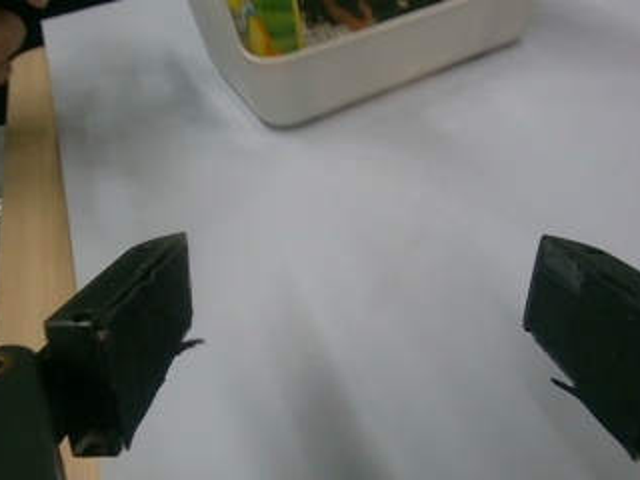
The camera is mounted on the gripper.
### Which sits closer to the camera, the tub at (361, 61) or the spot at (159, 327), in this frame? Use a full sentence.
Of the tub at (361, 61) and the spot at (159, 327), the one in front from the camera's view is the spot at (159, 327).

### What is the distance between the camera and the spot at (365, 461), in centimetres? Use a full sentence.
The estimated depth of the spot at (365, 461) from the camera is 14.7cm.

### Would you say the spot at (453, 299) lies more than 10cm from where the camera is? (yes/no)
Yes.

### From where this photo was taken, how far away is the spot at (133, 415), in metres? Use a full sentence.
The distance between the lens and the spot at (133, 415) is 0.069m.

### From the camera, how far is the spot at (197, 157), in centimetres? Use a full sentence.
The camera is separated from the spot at (197, 157) by 26.8cm.

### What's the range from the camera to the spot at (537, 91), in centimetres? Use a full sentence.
The spot at (537, 91) lies at roughly 28.1cm from the camera.

